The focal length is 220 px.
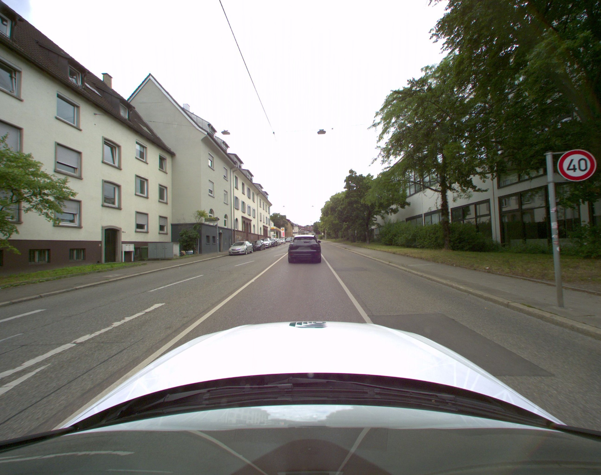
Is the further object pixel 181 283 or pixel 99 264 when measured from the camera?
pixel 99 264

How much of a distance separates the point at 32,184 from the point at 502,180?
950 inches

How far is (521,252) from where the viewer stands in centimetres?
1213

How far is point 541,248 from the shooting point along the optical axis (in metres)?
11.3

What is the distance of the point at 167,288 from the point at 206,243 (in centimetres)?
1669

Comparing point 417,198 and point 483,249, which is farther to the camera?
point 417,198

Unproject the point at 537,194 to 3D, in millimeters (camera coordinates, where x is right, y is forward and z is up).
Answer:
(14346, 13857, 2549)

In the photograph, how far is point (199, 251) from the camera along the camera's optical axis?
22.1 metres

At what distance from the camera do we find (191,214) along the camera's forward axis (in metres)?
22.3

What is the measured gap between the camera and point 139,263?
14.4m

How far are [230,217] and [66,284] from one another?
22723 millimetres

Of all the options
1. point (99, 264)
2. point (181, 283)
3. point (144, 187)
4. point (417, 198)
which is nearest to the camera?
point (181, 283)

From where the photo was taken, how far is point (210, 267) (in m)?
13.0

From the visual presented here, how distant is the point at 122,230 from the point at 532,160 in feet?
73.6

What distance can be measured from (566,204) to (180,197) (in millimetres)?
25937

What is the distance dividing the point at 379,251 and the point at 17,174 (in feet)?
65.7

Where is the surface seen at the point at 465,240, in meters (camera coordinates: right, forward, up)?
(10.23, 14.28, -0.29)

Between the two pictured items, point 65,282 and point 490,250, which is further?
point 490,250

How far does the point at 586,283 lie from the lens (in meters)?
5.59

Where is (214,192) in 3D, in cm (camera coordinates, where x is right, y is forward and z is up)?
(-1030, 2564, 488)

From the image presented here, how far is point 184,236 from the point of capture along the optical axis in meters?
20.0

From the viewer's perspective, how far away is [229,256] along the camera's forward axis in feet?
69.4

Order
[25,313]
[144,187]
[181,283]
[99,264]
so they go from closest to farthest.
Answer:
[25,313] < [181,283] < [99,264] < [144,187]
